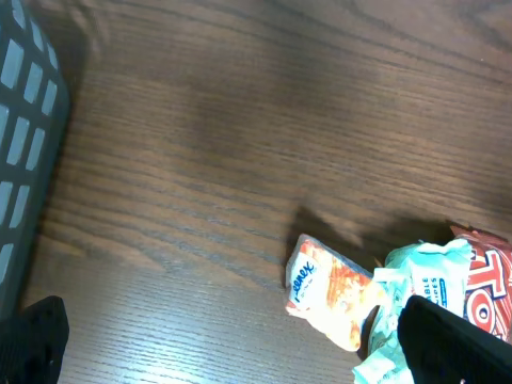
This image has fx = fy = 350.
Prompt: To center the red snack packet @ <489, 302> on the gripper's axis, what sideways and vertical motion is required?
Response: It's 180 mm right and 102 mm down in the gripper's frame.

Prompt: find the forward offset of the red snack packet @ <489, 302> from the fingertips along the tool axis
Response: I'd say 111 mm.

